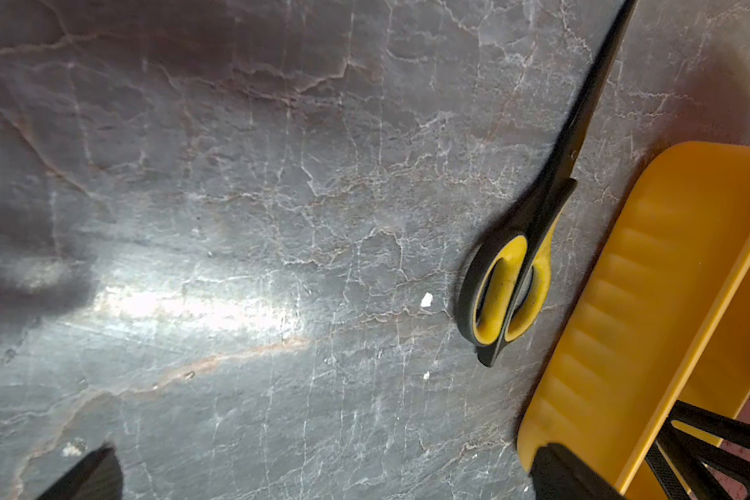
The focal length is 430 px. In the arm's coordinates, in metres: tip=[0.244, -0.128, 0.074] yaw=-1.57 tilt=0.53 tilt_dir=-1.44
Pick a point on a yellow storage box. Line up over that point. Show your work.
Yellow storage box: at (731, 218)
Spot straight below the gripper: (231, 315)
Offset right in the image ~ 0.228 m
Offset up in the image ~ 0.006 m
Image right, in the arm's axes = (cos(yaw), sin(yaw)) = (cos(-1.57), sin(-1.57)) = (0.001, -1.000)
Image up, in the arm's axes = (-sin(yaw), cos(yaw)) = (1.000, 0.001)
Move = offset right * image right + offset up * image up = 0.228 * (0.001, -1.000) + 0.006 * (1.000, 0.001) = (0.006, -0.228) m
New position = tip + move = (0.244, -0.128) + (0.006, -0.228) = (0.250, -0.356) m
Distance to move = sqrt(0.006**2 + (-0.228)**2) = 0.228 m
Already lined up (within 0.02 m)? 0.228 >= 0.02, so no
